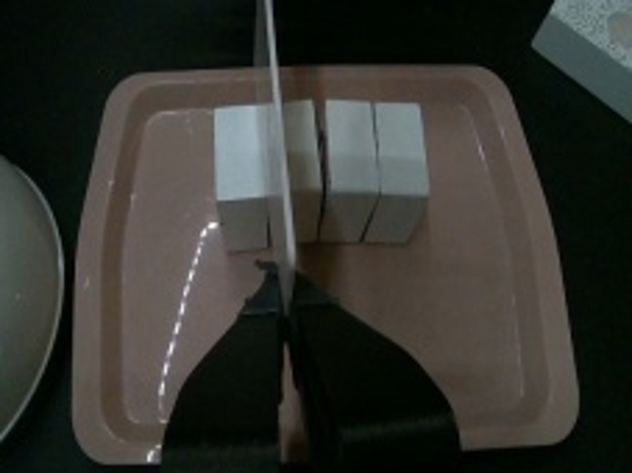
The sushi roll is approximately 0.8 inches in width.
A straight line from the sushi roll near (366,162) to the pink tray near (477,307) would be 3.0 inches long.
